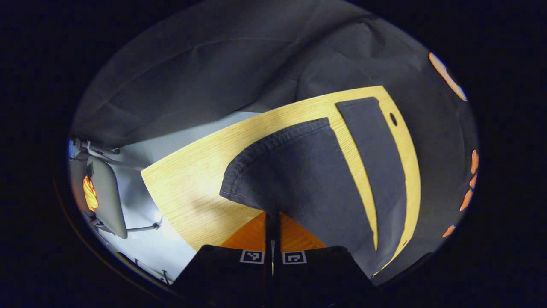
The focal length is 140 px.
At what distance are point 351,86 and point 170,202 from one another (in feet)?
2.747

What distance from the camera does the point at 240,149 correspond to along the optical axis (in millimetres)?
149

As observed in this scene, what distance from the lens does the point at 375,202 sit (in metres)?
0.223

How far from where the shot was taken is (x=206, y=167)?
0.135m

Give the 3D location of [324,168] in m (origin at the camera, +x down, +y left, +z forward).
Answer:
(0.018, -0.073, 0.184)

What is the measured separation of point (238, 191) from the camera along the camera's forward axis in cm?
14.0

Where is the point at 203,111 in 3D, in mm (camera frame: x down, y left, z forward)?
(-270, 369, 621)

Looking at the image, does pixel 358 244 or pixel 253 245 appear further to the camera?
pixel 358 244

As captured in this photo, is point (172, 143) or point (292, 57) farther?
point (172, 143)

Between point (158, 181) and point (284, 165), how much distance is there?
0.155 meters

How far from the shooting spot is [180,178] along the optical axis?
12.4 cm

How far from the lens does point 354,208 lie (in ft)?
0.641

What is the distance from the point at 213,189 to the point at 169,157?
6.6 cm

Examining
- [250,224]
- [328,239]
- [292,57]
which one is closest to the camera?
[250,224]

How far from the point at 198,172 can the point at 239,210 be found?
66mm

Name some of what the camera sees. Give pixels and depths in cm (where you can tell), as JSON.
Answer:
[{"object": "jeans", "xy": [316, 179], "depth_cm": 17.8}, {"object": "table", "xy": [192, 179], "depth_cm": 12.9}, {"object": "grey chair", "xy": [107, 196]}]

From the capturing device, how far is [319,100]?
0.634 ft

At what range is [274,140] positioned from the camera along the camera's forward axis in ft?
0.530
